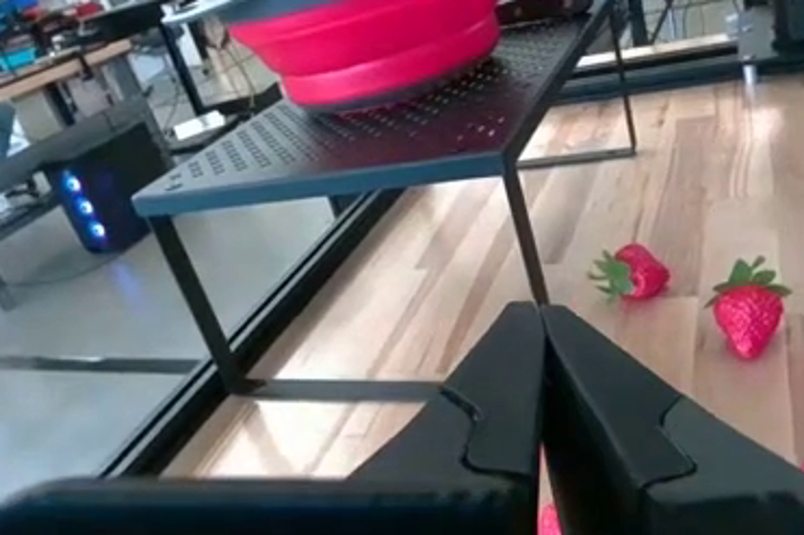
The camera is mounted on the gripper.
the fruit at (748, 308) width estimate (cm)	3
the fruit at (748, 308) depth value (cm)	35
